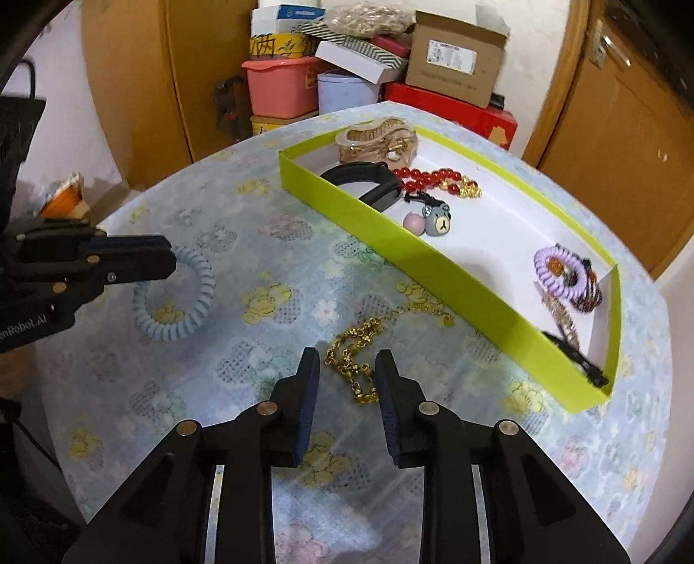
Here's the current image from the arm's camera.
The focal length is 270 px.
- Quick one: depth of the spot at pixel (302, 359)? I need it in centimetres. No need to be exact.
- 11cm
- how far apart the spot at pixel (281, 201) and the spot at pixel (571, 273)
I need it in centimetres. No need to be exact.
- 25cm
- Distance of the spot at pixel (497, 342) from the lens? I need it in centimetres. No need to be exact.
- 13cm
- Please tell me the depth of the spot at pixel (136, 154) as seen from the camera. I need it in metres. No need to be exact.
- 0.71m
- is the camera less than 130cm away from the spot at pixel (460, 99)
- yes
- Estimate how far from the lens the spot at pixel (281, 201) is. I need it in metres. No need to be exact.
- 0.19m
